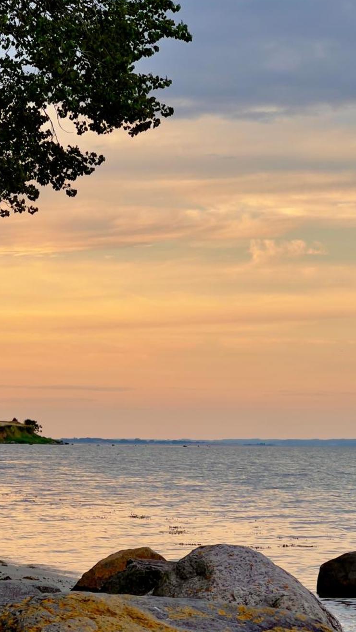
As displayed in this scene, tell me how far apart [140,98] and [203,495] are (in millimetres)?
57169

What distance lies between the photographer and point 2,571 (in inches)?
983

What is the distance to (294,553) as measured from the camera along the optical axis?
3466 cm

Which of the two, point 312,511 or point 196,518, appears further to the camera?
point 312,511

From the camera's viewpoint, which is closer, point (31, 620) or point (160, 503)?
point (31, 620)

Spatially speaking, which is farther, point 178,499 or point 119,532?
point 178,499

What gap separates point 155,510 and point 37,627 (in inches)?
1898

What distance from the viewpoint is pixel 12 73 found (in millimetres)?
14717

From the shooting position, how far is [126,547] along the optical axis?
33905mm

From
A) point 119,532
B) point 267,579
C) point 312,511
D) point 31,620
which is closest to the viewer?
point 31,620

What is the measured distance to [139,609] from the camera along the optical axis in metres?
7.78

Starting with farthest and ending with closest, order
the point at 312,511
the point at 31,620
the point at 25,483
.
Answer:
the point at 25,483 → the point at 312,511 → the point at 31,620

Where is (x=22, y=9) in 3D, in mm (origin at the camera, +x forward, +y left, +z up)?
(14088, 2542, 5032)

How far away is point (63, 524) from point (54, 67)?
32350 mm

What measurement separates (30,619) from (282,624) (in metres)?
2.31

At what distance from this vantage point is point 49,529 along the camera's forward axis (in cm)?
3984

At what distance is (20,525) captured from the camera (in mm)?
41931

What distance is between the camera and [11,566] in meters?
27.2

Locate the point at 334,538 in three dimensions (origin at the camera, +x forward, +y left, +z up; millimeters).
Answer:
(40896, -7264, -10380)

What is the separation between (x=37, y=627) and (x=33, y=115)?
11.0m

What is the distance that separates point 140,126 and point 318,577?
15355 millimetres

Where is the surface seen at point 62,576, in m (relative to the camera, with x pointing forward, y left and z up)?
(26.13, 3.47, -7.80)

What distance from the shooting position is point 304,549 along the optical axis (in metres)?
36.2
